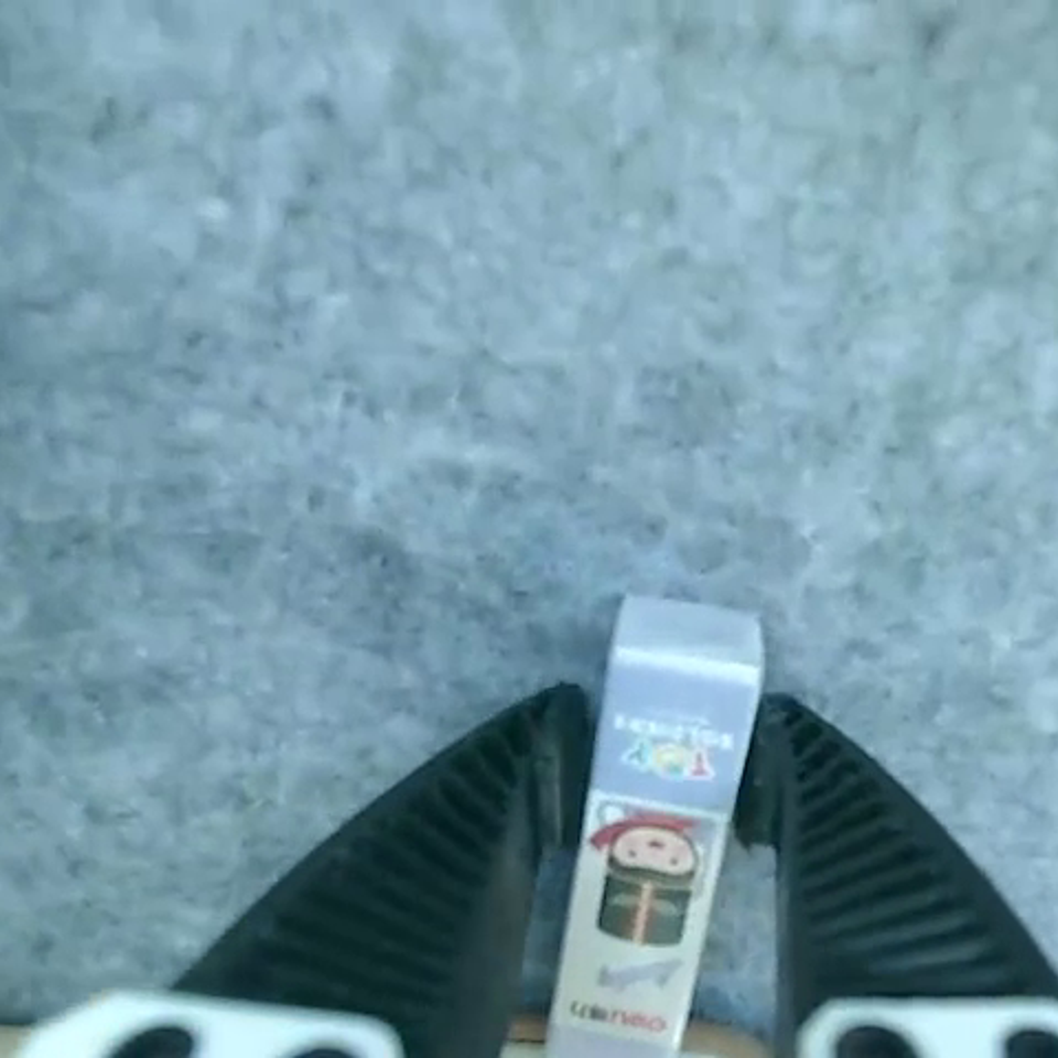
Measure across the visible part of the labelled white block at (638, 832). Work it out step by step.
True size ≈ 1.5 cm
Edge pixels: (585, 824), (725, 846)
Size in pixels = √((725 - 585)² + (846 - 824)²) = 142 px
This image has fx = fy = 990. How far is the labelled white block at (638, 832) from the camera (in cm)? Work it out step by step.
Depth = focal length × true size / size in pixels = 990 × 1.5 / 142 = 10.5 cm
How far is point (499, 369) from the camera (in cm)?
10.5
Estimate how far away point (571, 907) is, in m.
0.110
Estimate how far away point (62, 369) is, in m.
0.106
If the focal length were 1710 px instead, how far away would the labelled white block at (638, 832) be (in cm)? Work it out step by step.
Depth = focal length × true size / size in pixels = 1710 × 1.5 / 142 = 18.1 cm
